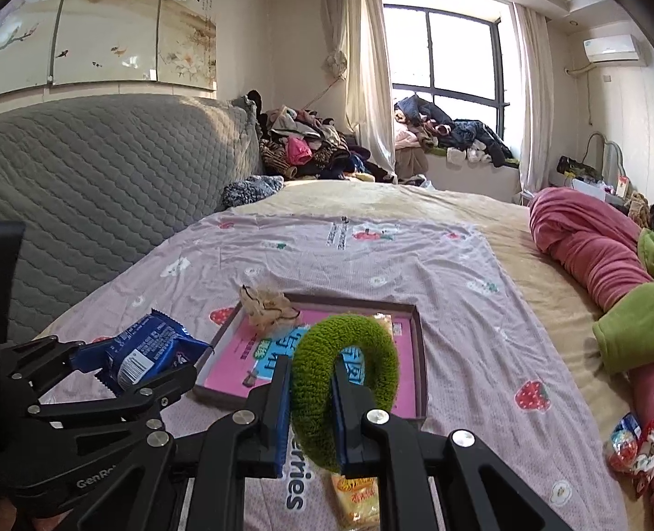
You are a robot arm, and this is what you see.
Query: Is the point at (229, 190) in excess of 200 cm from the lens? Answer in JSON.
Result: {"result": false}
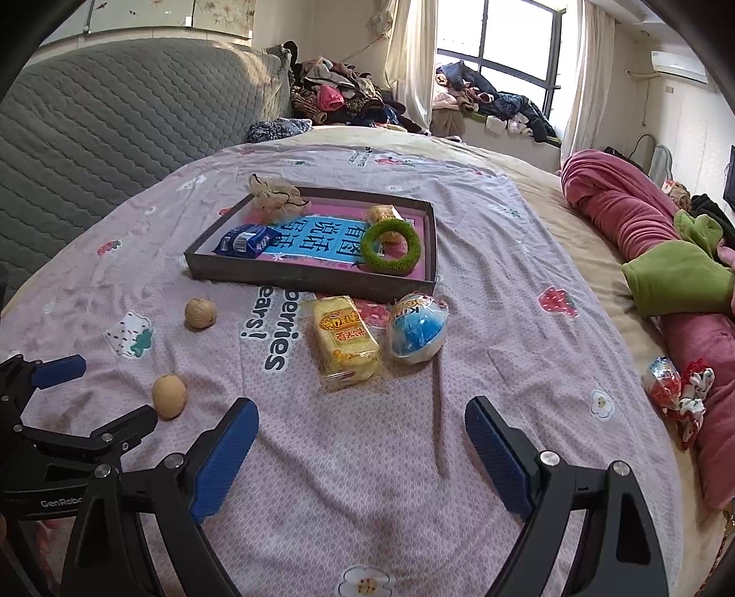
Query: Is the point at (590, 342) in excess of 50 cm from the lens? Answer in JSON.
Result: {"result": false}
